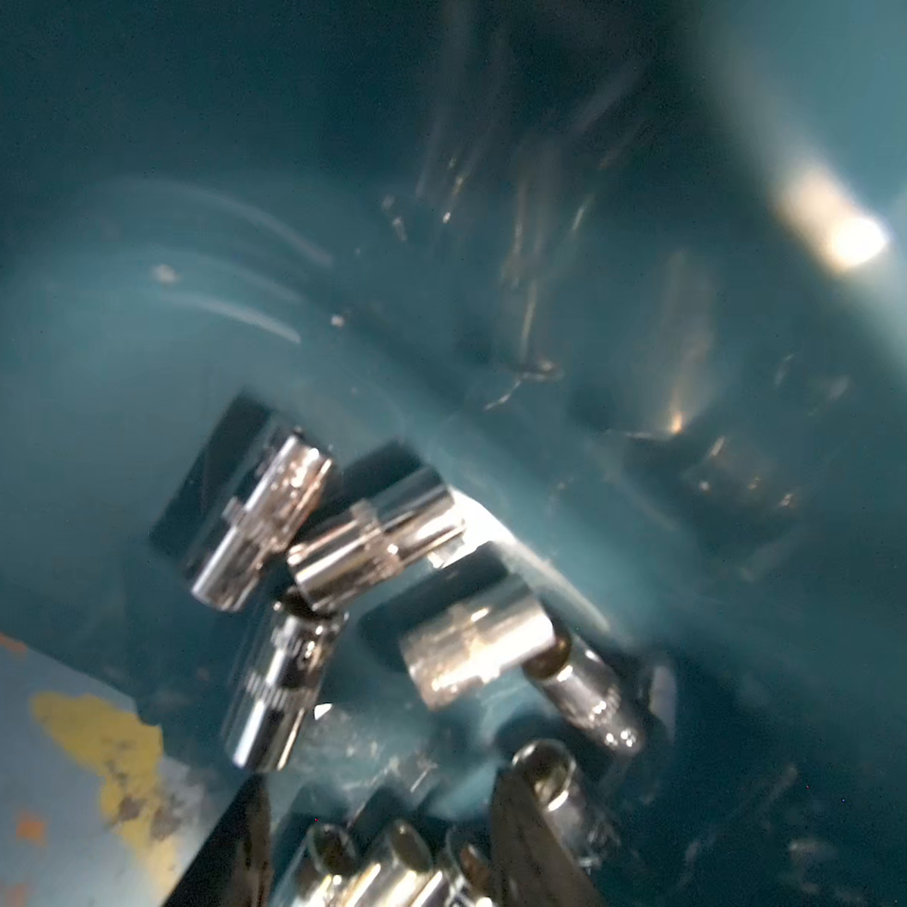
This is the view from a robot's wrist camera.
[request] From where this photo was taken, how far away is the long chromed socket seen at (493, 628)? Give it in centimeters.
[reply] 8.8
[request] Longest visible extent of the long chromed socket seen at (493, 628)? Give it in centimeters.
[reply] 2.6
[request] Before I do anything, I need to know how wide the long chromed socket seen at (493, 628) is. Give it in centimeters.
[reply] 1.4
